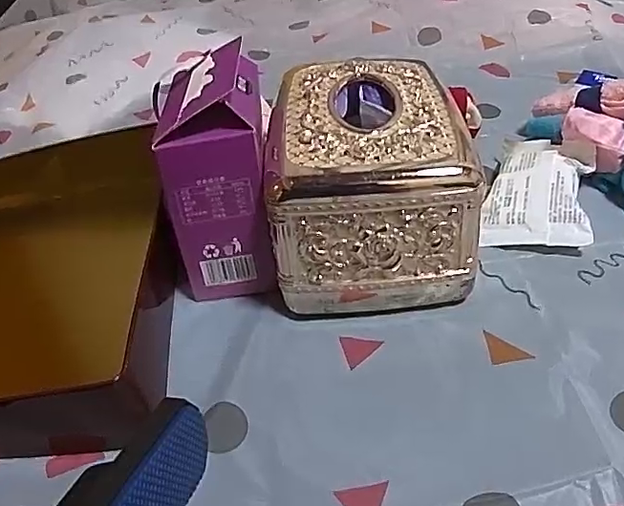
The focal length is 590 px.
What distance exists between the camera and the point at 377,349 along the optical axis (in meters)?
0.341

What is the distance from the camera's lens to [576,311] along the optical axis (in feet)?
1.119

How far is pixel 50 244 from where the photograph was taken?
462mm

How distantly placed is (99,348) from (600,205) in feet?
1.264

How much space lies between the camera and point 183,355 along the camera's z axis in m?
0.355

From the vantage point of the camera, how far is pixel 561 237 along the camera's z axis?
378mm

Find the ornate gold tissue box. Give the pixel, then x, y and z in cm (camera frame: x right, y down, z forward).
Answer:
(376, 186), at (3.4, -3.5, 30.8)

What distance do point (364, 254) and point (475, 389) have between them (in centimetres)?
9.8

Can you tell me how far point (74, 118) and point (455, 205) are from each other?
49.1 cm

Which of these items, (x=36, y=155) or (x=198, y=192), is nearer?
(x=198, y=192)

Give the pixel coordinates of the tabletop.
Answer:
(543, 404)

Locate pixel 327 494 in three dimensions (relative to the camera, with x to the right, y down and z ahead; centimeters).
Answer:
(0.4, 11.8, 27.2)

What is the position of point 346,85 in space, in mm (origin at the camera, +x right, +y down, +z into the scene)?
(21, -114, 391)

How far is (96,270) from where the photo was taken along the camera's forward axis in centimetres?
42.8

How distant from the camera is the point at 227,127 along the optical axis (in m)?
0.326

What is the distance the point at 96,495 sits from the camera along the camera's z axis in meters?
0.085

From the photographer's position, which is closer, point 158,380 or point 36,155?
point 158,380

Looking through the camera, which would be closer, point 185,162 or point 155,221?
point 185,162

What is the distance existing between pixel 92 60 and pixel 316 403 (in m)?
0.611
